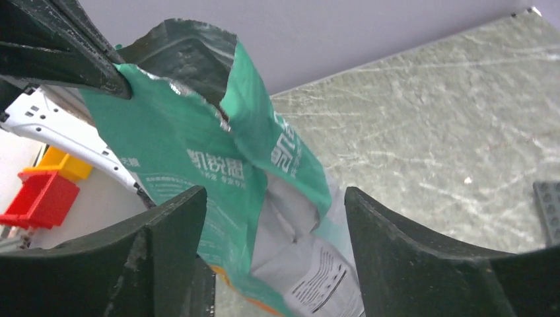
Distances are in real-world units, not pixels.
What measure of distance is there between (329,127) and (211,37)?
417mm

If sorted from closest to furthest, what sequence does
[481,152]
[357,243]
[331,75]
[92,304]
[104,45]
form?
1. [92,304]
2. [357,243]
3. [104,45]
4. [481,152]
5. [331,75]

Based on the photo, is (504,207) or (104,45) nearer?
(104,45)

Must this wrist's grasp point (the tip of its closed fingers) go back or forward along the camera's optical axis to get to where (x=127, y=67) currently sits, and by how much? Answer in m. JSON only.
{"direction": "forward", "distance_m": 0.019}

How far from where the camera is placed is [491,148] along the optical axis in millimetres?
452

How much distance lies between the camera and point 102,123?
0.209 metres

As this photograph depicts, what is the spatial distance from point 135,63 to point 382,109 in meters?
0.469

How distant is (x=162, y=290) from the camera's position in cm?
10.0

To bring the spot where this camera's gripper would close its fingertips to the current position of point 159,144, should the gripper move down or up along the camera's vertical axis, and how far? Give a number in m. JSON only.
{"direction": "up", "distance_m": 0.028}

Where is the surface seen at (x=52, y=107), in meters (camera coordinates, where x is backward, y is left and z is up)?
(-0.404, 0.332, 0.070)

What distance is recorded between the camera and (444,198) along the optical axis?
434mm

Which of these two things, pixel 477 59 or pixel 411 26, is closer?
pixel 477 59

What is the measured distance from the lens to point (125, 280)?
0.077m

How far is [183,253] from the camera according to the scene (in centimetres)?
12.0

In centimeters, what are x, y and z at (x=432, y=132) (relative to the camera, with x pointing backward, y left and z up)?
(-50.1, -25.9, 4.3)

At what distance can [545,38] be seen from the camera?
1.738ft

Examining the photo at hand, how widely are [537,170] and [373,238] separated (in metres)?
0.459

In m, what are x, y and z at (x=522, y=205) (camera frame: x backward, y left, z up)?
(-0.396, -0.331, -0.068)

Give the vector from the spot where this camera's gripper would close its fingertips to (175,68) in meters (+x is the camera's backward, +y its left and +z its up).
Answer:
(-0.043, 0.068, 0.079)

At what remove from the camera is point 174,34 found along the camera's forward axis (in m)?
0.195

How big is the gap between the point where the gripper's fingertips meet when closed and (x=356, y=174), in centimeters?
38.0

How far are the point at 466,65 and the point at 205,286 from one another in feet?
2.077

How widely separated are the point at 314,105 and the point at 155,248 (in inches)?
22.11

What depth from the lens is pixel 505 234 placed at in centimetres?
38.4

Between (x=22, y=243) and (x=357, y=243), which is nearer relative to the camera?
(x=357, y=243)

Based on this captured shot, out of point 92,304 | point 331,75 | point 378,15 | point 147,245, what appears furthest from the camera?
point 331,75

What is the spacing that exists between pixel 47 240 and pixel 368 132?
2.528 feet
